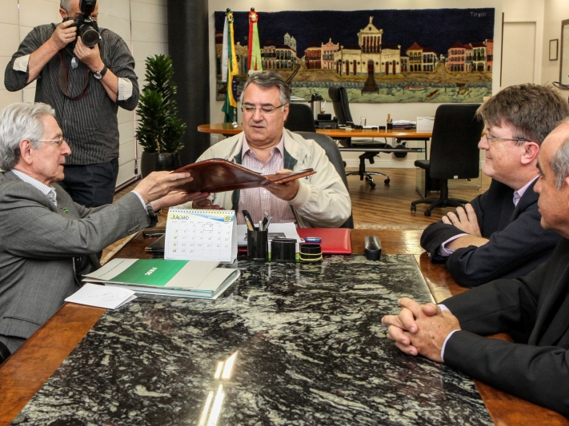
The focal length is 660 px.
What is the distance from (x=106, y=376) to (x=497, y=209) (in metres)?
1.56

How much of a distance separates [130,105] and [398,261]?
2025mm

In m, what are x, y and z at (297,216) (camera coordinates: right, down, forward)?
(0.05, 0.01, 2.80)

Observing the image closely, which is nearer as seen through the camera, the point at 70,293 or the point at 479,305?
the point at 479,305

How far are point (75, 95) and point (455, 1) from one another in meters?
7.35

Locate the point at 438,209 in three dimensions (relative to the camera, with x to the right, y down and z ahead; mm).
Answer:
(1588, -33, 6810)

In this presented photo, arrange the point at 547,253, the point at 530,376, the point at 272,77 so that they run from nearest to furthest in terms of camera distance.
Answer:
the point at 530,376, the point at 547,253, the point at 272,77

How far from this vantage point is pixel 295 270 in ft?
6.81

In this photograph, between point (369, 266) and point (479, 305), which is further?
point (369, 266)

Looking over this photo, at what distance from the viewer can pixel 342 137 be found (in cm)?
797

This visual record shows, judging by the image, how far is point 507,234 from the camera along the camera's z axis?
6.39ft

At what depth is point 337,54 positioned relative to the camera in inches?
385

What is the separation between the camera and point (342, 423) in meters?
1.14

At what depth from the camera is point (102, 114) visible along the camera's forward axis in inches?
139

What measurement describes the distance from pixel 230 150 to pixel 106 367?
1658 mm

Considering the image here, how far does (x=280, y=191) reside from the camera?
8.11ft

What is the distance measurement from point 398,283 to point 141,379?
0.89 m

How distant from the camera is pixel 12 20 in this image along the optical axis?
16.0 feet

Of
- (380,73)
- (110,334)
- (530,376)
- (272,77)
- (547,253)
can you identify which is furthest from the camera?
(380,73)

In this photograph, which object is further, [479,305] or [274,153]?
[274,153]

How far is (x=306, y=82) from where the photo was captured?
9.89 metres

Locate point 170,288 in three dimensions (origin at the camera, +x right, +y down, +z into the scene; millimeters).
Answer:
(-320, 212, 1841)

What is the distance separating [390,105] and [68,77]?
7076mm
